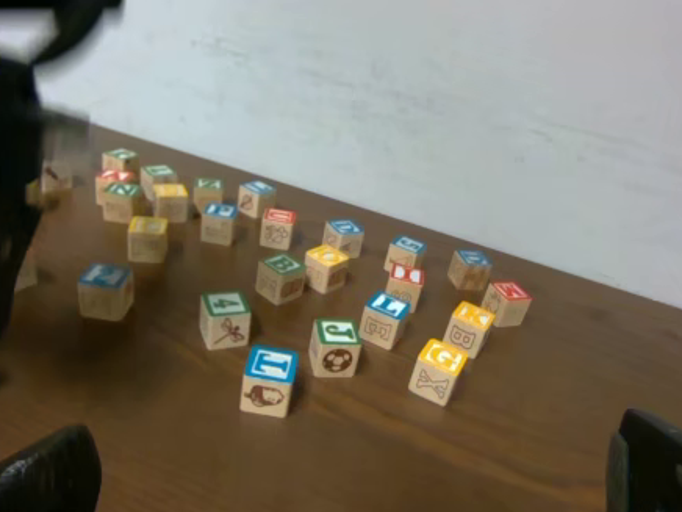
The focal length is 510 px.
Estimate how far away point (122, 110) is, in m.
0.710
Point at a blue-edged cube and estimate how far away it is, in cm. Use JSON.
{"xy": [269, 370], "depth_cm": 31.5}
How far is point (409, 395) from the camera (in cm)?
36.8
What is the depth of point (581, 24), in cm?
49.5
